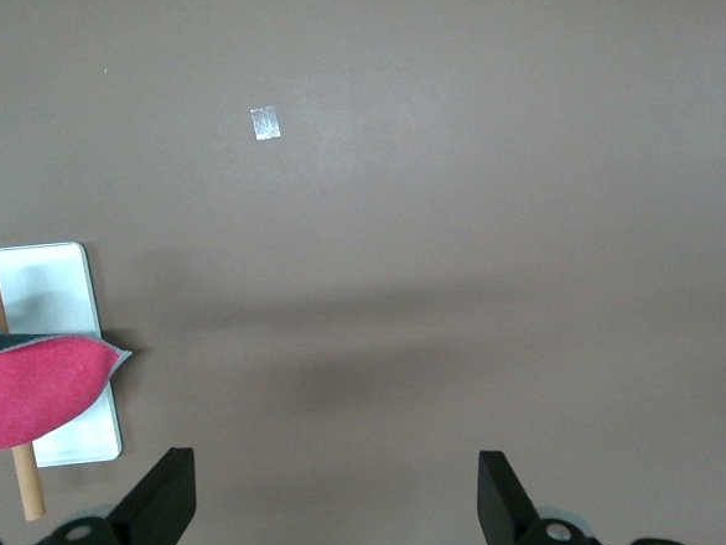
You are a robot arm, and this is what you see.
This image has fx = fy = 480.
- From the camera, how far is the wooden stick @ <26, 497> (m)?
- 0.425 m
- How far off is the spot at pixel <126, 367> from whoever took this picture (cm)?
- 51.8 cm
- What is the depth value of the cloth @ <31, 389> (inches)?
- 16.4 in
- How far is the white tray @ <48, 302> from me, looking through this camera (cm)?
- 50.3 cm
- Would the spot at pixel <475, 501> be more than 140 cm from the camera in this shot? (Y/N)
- N
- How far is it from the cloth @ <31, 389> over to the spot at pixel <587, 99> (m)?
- 0.592 m
